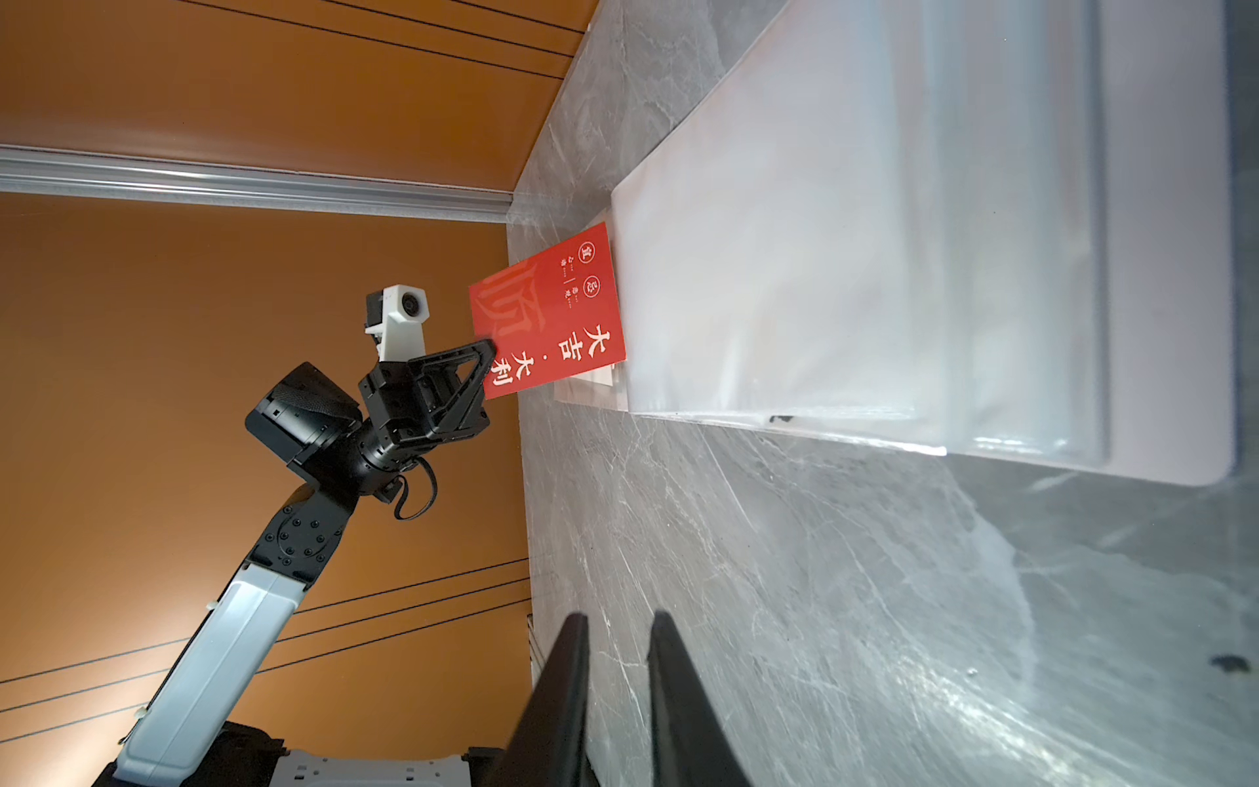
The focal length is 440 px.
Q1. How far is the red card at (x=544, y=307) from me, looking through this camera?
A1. 0.338 meters.

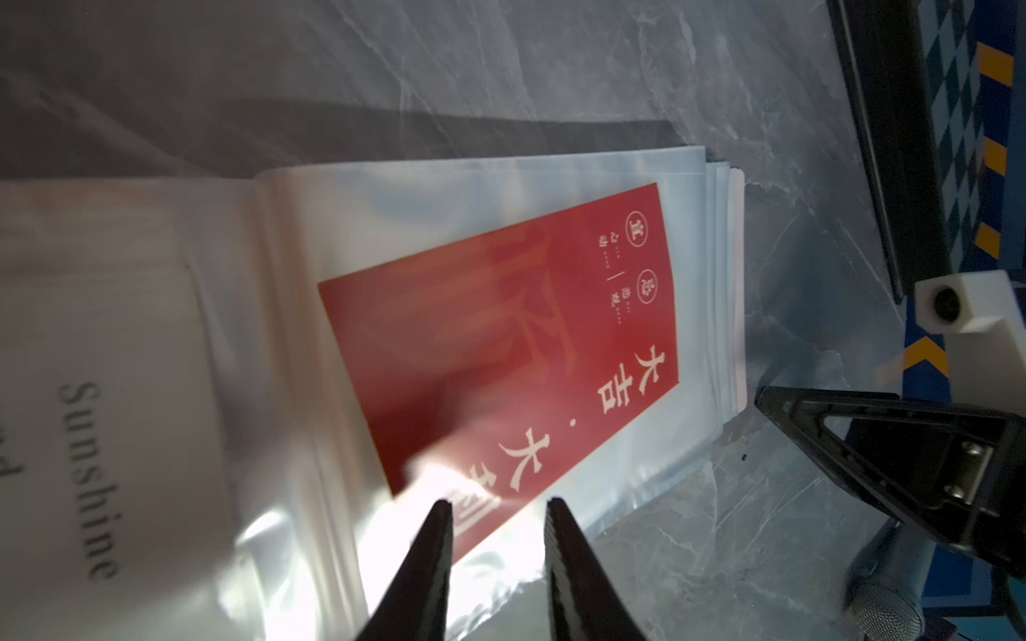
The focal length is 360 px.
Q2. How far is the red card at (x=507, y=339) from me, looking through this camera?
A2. 0.123 meters.

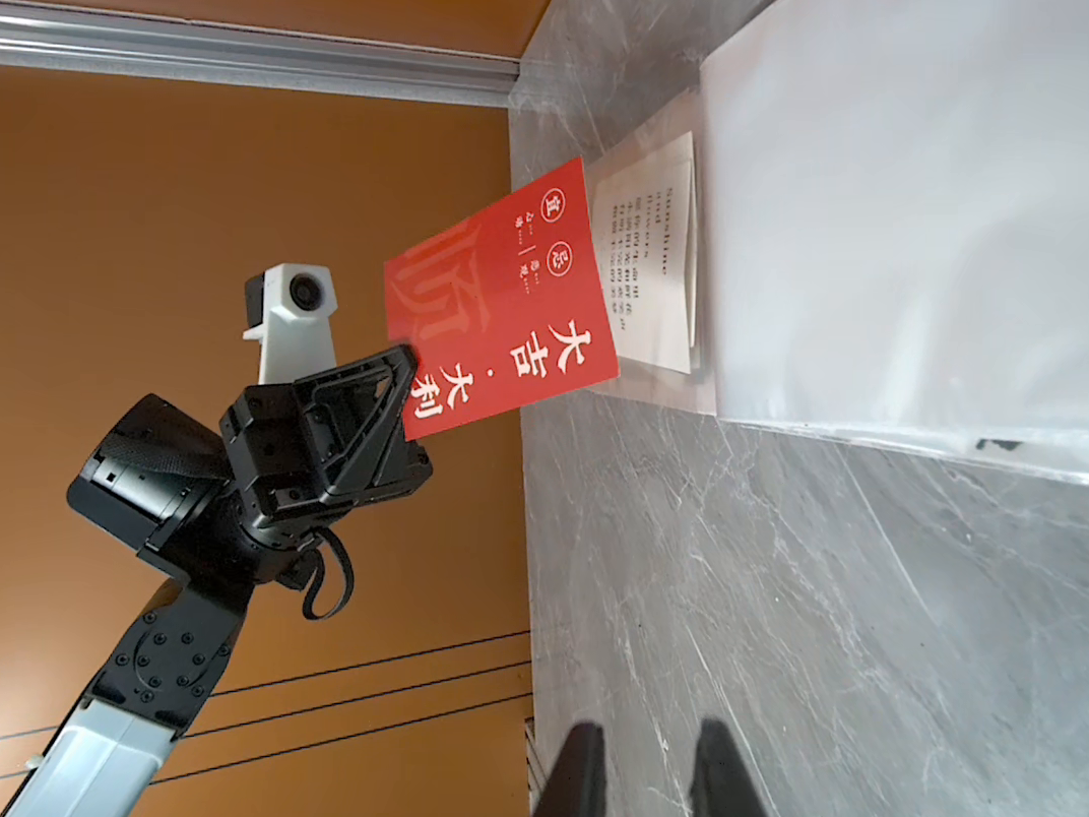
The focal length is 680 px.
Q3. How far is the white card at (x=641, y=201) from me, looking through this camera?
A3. 0.372 meters.

